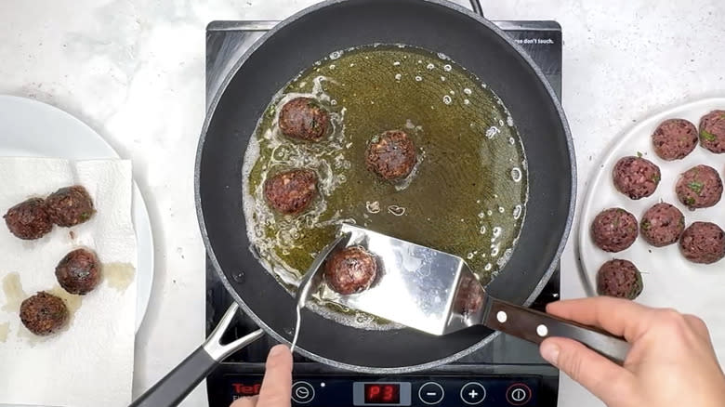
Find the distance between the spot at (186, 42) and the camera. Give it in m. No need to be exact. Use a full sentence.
In this image, the depth of the spot at (186, 42) is roughly 0.87 m.
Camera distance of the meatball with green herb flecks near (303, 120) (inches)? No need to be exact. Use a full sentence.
Relative to the camera, the meatball with green herb flecks near (303, 120) sits at a depth of 31 in.
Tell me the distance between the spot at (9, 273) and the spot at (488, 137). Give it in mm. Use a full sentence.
Going straight from the spot at (9, 273) to the spot at (488, 137) covers 419 mm.
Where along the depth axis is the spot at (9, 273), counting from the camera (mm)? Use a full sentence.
The spot at (9, 273) is at a depth of 839 mm.
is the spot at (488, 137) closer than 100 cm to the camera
yes
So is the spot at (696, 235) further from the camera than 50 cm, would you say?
yes
